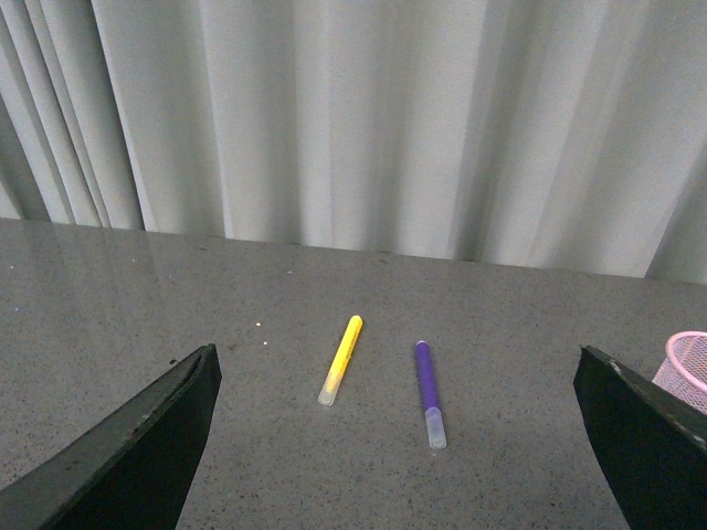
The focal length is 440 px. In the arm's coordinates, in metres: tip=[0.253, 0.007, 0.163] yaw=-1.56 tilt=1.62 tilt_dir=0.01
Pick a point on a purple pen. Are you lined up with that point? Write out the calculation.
Purple pen: at (425, 374)
Where the gripper would land if lowered straight down: below the image
Error right in the image ≈ 0.075 m
Error up in the image ≈ 0.280 m
Image right, in the arm's axes = (cos(yaw), sin(yaw)) = (cos(-1.56), sin(-1.56)) = (0.011, -1.000)
Image up, in the arm's axes = (-sin(yaw), cos(yaw)) = (1.000, 0.011)
Move = error right * image right + error up * image up = 0.075 * (0.011, -1.000) + 0.280 * (1.000, 0.011) = (0.281, -0.072) m
Target = tip + move = (0.253, 0.007) + (0.281, -0.072) = (0.534, -0.065) m
Length of the move = sqrt(0.281^2 + (-0.072)^2) = 0.290 m
Lined up (within 0.02 m)? 0.290 >= 0.02, so no
